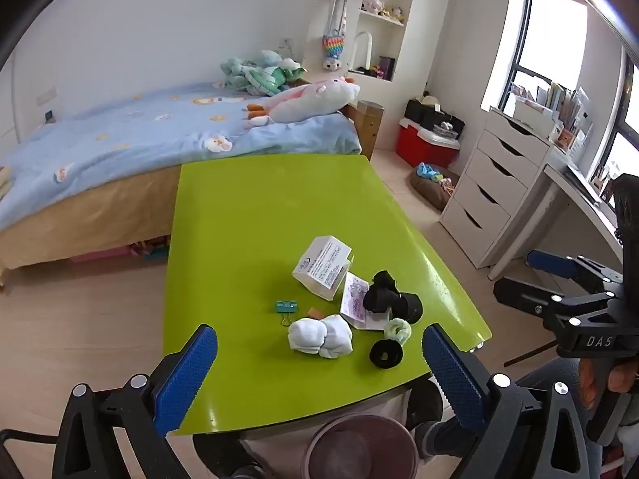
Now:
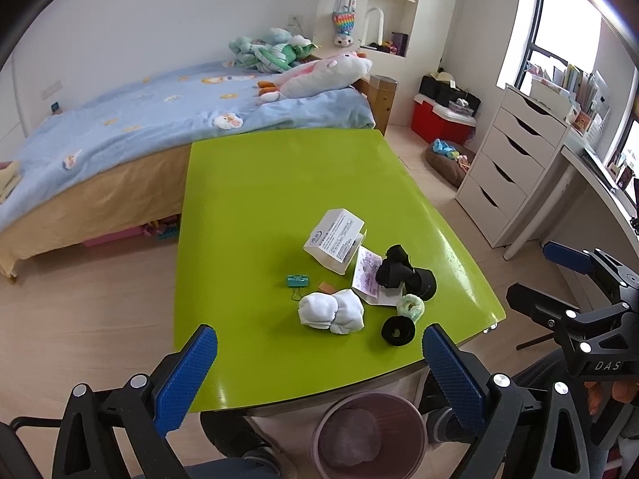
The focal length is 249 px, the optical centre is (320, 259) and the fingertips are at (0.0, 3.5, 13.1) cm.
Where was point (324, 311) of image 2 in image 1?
[313, 336]
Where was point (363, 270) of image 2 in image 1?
[351, 295]
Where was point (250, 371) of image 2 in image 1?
[241, 394]
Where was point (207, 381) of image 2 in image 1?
[201, 392]
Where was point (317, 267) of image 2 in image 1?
[305, 293]
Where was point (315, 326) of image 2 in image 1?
[304, 350]
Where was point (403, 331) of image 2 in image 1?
[391, 354]
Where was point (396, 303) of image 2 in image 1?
[383, 327]
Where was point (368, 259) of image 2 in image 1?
[355, 285]
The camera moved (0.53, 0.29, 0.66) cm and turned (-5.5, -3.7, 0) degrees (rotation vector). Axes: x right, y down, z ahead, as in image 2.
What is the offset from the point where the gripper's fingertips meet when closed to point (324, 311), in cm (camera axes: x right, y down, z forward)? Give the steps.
Match in image 1: (313, 336)
Lens distortion: small
Corrected for the turn = (313, 336) rotated by (5.5, 3.7, 0) degrees = (329, 311)
Disparity in x = 329 − 324 = 5 px, too small to triangulate
Depth ≈ 25.1 cm
Right of the camera = (x − centre x) × depth ÷ focal length = (324 − 320) × 25.1 ÷ 249 = 0.4 cm
Down from the camera = (y − centre y) × depth ÷ focal length = (311 − 259) × 25.1 ÷ 249 = 5.2 cm
Offset = (right, down, depth) − fingertips = (0.4, 5.2, 25.1) − (0.0, 3.5, 13.1) = (0.4, 1.7, 12.0) cm
Is that point where the fingertips would close? no
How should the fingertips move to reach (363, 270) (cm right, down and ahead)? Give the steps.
Match in image 1: (351, 295)
Lens distortion: small
Corrected for the turn = (351, 295) rotated by (5.5, 3.7, 0) degrees = (367, 271)
Disparity in x = 367 − 363 = 4 px, too small to triangulate
Depth ≈ 30.1 cm
Right of the camera = (x − centre x) × depth ÷ focal length = (363 − 320) × 30.1 ÷ 249 = 5.2 cm
Down from the camera = (y − centre y) × depth ÷ focal length = (270 − 259) × 30.1 ÷ 249 = 1.3 cm
Offset = (right, down, depth) − fingertips = (5.2, 1.3, 30.1) − (0.0, 3.5, 13.1) = (5.2, -2.2, 17.0) cm
Is that point where the fingertips would close? no
